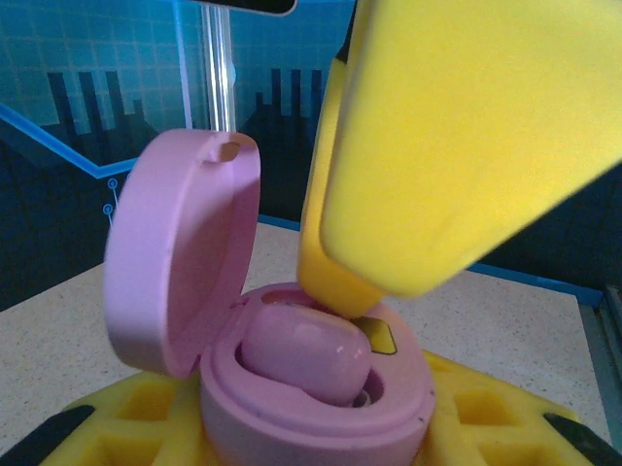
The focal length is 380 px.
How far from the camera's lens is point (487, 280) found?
59.9 centimetres

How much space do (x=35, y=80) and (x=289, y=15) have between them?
1.347ft

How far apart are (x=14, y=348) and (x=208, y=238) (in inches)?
20.14

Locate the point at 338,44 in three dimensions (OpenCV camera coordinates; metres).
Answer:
(0.048, -0.323, 0.644)

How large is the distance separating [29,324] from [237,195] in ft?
1.770

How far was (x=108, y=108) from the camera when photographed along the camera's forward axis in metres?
0.587

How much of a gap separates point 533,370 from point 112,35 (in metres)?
0.731

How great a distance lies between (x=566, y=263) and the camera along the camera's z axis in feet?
1.967

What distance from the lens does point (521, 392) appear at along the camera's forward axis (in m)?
0.065

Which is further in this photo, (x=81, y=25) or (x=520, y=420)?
(x=81, y=25)

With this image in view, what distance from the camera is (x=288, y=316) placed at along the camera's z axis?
0.060m

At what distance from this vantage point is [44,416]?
1.180 feet

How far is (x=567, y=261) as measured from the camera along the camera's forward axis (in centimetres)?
59.8

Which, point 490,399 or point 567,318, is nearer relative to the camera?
point 490,399

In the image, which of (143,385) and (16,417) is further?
(16,417)

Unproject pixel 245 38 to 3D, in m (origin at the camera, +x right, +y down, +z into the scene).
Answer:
(-0.125, -0.371, 0.718)

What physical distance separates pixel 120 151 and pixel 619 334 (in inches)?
30.69

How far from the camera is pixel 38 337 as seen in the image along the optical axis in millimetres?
460

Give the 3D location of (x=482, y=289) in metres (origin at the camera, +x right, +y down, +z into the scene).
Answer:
(0.261, 0.087, 0.573)

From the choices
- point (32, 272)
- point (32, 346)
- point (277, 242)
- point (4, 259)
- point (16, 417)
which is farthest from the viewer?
point (277, 242)

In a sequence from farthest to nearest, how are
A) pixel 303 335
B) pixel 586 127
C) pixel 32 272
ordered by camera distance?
pixel 32 272, pixel 303 335, pixel 586 127

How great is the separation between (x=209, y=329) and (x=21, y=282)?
0.595m

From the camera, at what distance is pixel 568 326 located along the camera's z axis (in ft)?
1.617
